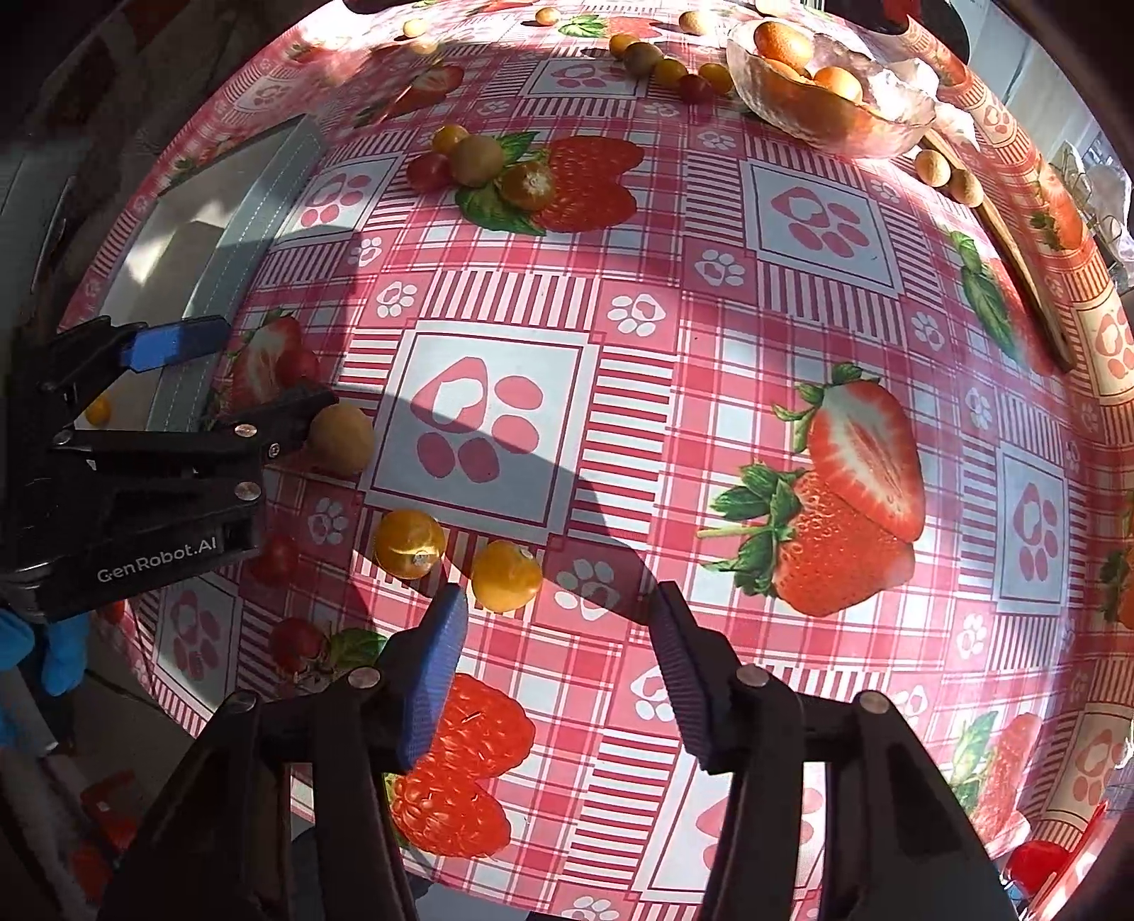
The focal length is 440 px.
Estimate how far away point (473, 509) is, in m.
0.140
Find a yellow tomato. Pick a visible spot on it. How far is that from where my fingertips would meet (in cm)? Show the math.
Where the fingertips would meet: pixel (559, 604), depth ≈ 12.9 cm
Yellow tomato: pixel (505, 574), depth ≈ 12.0 cm
Ahead = object depth − fingertip depth = 12.0 − 12.9 = -0.9 cm
Right of the fingertips ≈ -1.5 cm
Down from the fingertips ≈ -1.1 cm
Distance = √(ahead² + right² + down²) = √((-0.9)² + (-1.5)² + (-1.1)²) = 2.1 cm
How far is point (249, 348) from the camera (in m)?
0.173
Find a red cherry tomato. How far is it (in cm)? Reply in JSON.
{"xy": [427, 174], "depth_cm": 16.0}
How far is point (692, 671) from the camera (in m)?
0.081
